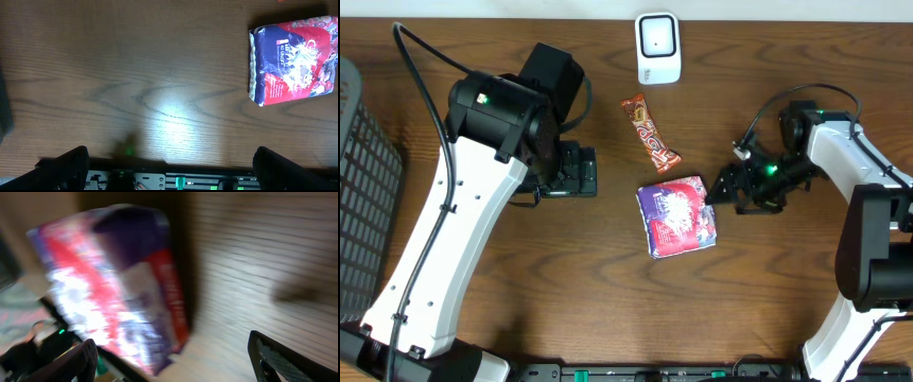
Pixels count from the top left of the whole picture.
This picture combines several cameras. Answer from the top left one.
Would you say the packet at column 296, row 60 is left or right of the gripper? right
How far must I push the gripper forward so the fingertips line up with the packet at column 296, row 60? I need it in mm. 217mm
